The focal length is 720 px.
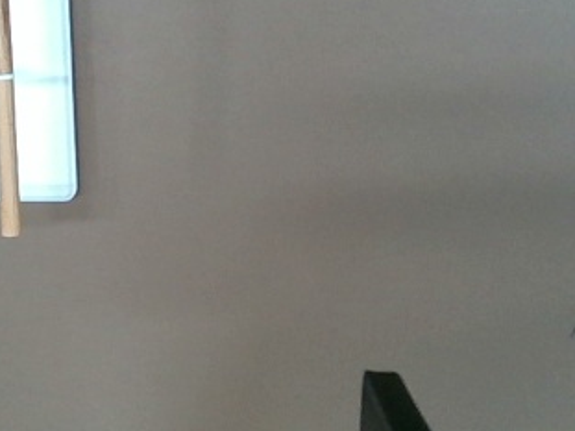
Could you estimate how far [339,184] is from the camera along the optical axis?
630 millimetres

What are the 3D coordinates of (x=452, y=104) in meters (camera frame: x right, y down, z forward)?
(0.137, -0.095, 0.619)

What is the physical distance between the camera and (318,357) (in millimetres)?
673

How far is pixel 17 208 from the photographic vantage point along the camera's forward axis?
52.4 cm

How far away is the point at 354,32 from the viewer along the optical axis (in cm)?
59.5

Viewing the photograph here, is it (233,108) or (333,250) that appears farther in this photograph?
(333,250)

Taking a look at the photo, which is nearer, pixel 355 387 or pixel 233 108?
pixel 233 108

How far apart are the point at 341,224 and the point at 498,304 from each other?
0.521 ft

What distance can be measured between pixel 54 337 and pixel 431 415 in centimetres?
35.2

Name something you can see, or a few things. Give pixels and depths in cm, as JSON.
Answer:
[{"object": "rack", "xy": [34, 61], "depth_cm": 57.4}]

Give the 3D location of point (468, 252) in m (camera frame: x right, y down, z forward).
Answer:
(0.156, 0.031, 0.657)

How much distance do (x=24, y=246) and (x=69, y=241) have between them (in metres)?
0.041

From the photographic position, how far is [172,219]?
0.625m

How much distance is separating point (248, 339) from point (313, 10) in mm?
296

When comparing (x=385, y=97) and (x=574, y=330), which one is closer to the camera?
(x=385, y=97)

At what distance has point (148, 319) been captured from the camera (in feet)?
2.129

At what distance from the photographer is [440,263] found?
657mm

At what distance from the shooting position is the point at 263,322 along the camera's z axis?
659 millimetres
